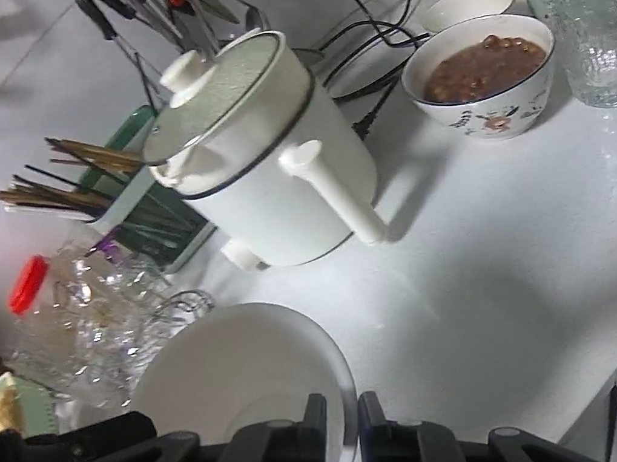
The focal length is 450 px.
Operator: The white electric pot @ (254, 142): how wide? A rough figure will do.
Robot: 0.15m.
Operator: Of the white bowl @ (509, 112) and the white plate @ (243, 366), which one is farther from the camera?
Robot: The white bowl.
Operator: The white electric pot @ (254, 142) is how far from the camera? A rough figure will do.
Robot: 0.32m.
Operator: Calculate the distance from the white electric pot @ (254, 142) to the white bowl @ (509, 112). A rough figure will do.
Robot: 0.21m.
